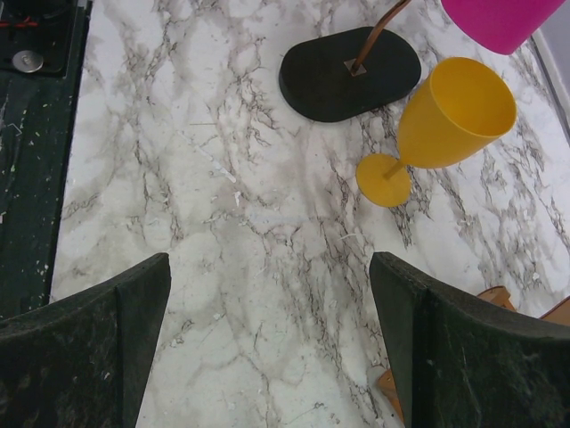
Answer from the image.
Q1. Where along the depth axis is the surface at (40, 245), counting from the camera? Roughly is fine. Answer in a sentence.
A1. It's about 334 millimetres away.

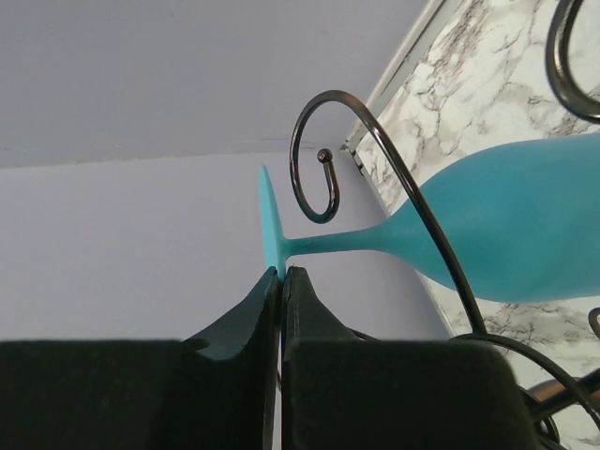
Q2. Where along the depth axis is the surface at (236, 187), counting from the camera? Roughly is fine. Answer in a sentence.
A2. It's about 553 millimetres away.

